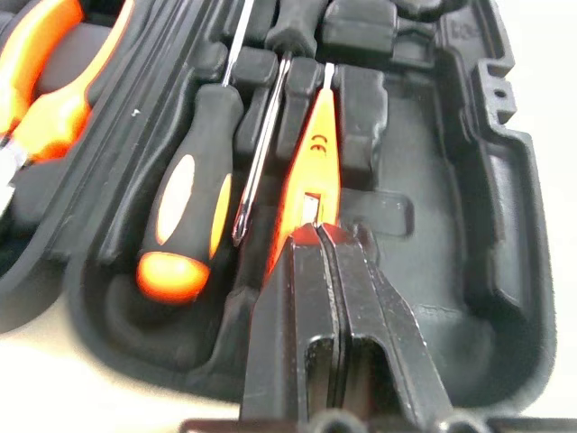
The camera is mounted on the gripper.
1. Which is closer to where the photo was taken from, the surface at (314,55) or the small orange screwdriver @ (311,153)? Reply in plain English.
The small orange screwdriver @ (311,153) is in front.
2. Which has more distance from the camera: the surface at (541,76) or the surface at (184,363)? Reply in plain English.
The surface at (541,76), by depth.
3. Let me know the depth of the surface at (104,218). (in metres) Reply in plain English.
I'd say 0.107 meters.
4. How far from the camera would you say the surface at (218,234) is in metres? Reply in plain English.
Roughly 0.114 meters.
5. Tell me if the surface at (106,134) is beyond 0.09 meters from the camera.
yes
